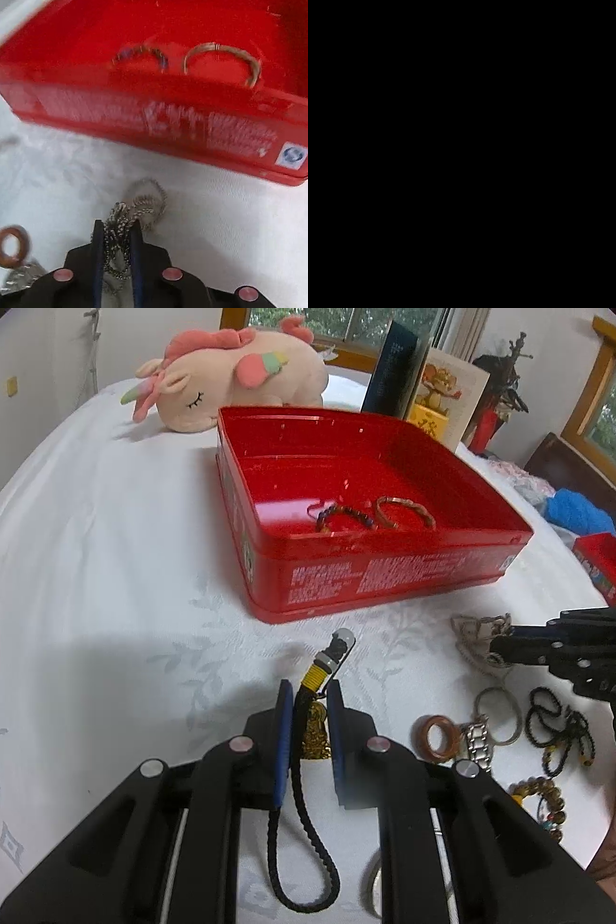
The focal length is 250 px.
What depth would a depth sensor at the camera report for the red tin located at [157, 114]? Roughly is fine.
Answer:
Roughly 13 centimetres.
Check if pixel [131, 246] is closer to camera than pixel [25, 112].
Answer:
Yes.
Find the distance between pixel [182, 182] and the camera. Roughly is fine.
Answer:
Roughly 15 centimetres.
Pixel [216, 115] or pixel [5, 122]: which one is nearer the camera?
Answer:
Pixel [216, 115].
